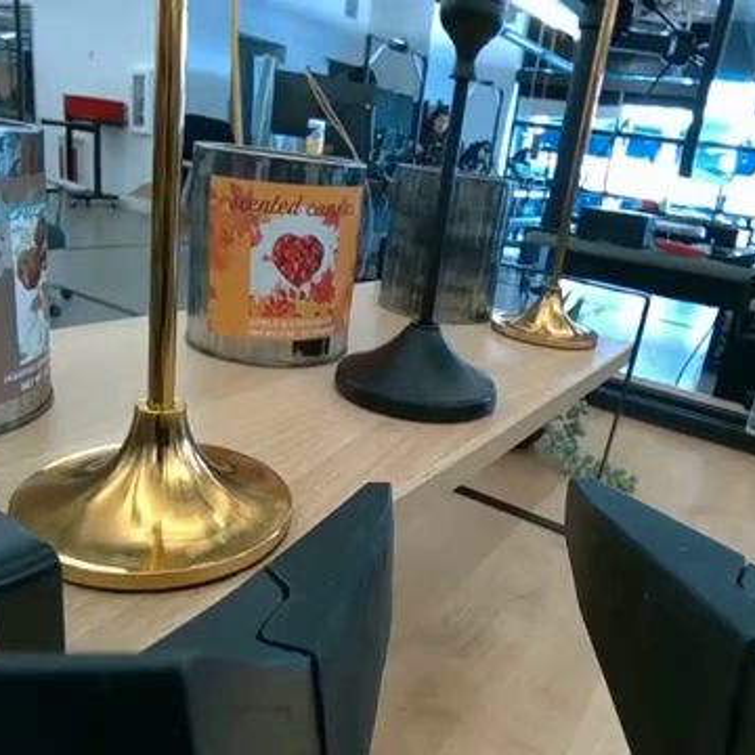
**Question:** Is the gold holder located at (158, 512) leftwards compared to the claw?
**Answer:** Yes

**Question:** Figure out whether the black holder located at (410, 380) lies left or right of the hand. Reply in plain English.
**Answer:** I'd say left.

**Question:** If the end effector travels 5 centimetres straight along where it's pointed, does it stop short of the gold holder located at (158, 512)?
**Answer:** No

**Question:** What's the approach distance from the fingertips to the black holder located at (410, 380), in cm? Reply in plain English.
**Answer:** About 15.4 centimetres along the axis.

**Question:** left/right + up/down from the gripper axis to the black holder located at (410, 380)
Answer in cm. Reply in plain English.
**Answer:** It's 1.2 centimetres to the left and 3.3 centimetres down.

